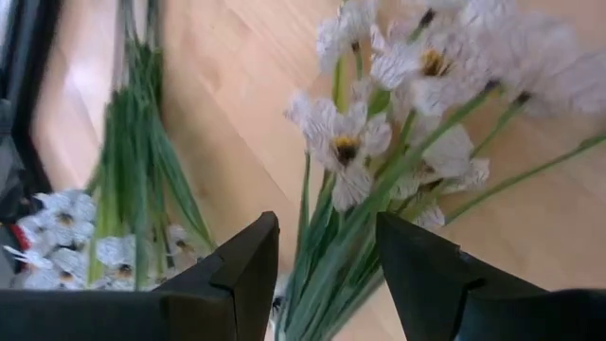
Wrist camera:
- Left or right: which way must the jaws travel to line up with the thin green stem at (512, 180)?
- Relative to my fingers, the thin green stem at (512, 180) is on my right.
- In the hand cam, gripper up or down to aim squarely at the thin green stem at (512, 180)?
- For the fingers to point right at the thin green stem at (512, 180), the wrist-cam view says move up.
